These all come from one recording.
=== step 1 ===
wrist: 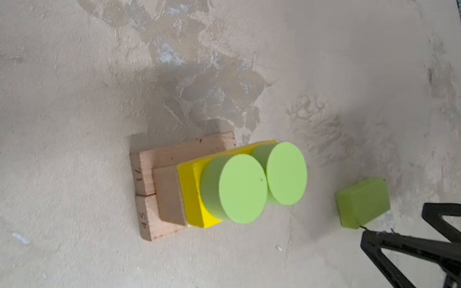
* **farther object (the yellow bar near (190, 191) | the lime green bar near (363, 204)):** The lime green bar
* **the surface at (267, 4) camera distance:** 29.6 centimeters
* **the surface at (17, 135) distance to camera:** 16.1 centimeters
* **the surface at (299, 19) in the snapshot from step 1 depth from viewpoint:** 32.2 centimeters
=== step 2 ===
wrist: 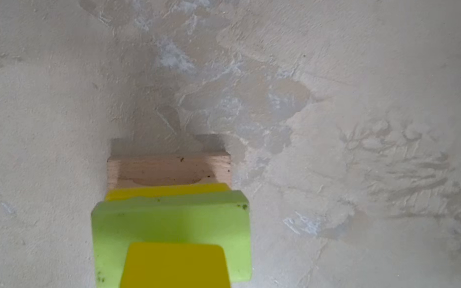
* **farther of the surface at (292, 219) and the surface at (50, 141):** The surface at (292, 219)
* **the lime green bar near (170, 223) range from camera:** 12.5 centimeters
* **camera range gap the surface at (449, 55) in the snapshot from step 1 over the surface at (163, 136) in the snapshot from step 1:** 31.4 centimeters
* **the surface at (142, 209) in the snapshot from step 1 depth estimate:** 19.6 centimeters
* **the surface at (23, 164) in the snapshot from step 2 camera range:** 19.4 centimeters
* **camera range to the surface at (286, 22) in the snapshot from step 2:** 21.7 centimeters
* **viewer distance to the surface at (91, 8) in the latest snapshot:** 19.2 centimeters
